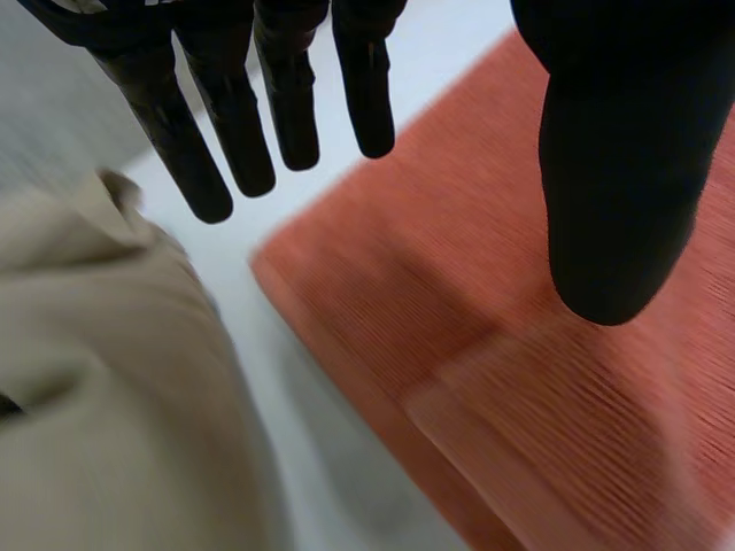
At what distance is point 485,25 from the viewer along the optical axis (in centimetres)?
39.3

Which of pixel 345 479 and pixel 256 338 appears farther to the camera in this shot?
pixel 256 338

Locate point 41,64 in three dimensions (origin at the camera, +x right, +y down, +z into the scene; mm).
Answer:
(-364, -239, 498)

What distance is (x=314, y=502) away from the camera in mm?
202

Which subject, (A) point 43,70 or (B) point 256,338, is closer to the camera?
(B) point 256,338

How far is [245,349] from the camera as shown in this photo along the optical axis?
27.4 centimetres

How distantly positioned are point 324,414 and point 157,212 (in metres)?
0.319

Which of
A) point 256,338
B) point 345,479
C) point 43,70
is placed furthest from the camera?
point 43,70

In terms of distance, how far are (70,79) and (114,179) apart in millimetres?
314

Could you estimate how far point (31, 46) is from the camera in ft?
1.596

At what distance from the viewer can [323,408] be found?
9.02 inches

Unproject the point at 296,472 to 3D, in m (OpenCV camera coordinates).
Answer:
(-0.034, 0.091, 0.211)

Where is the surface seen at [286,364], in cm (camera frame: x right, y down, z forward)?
(-4.6, 4.8, 25.6)

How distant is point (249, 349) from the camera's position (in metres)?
0.270

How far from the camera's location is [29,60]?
492mm

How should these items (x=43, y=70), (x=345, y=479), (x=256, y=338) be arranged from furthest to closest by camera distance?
(x=43, y=70) → (x=256, y=338) → (x=345, y=479)

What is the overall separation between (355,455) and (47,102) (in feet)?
1.833

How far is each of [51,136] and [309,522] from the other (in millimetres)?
566

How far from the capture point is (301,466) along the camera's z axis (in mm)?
213

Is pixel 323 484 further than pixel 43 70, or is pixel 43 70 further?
pixel 43 70

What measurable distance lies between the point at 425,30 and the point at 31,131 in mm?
466

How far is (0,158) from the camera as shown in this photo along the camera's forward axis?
52.8 centimetres

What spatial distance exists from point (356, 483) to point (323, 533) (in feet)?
0.079
